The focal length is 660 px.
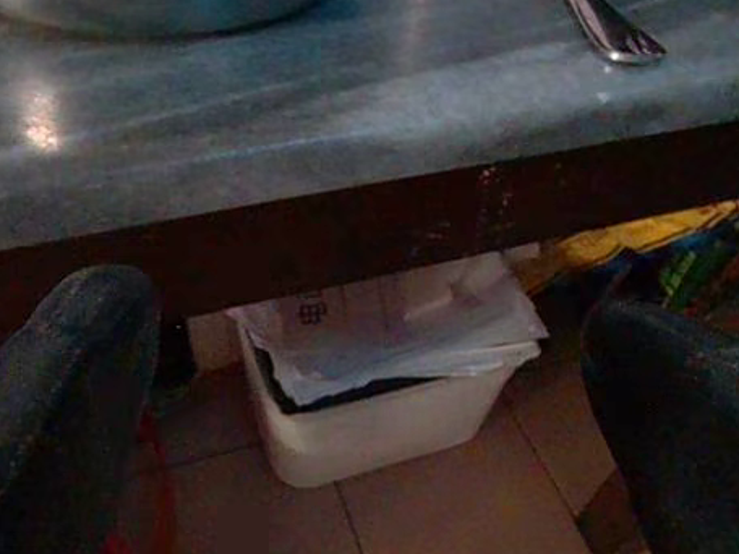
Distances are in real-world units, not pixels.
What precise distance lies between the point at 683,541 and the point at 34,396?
0.244ft

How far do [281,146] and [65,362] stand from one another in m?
0.100

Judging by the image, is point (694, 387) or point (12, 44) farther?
point (12, 44)

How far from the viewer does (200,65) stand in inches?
6.85

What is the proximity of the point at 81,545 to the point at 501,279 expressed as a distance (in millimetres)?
714

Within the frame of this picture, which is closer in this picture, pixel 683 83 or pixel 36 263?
pixel 36 263

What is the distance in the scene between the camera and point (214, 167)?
155 mm

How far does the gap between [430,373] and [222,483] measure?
13.32 inches

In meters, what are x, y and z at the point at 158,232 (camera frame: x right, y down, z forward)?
(-0.053, -0.011, 0.160)

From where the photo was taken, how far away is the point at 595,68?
0.629 feet

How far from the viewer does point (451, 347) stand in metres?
0.695

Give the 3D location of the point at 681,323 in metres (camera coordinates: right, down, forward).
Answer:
(0.040, 0.006, 0.086)

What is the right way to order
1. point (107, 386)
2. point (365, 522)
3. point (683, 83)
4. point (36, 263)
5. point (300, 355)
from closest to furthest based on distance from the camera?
point (107, 386) → point (36, 263) → point (683, 83) → point (300, 355) → point (365, 522)

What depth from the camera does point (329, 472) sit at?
2.699 ft

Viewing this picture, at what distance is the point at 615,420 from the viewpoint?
95 millimetres

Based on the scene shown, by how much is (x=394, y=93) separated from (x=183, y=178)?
60 mm

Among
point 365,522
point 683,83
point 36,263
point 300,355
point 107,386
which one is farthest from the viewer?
point 365,522

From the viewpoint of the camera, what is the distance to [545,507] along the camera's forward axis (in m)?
0.878

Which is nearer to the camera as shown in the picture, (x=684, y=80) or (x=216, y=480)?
(x=684, y=80)

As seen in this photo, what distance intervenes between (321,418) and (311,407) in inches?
1.35

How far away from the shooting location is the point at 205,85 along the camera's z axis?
0.168 meters

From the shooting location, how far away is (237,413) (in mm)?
918

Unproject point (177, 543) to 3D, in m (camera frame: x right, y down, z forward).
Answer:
(-0.234, 0.325, 0.785)
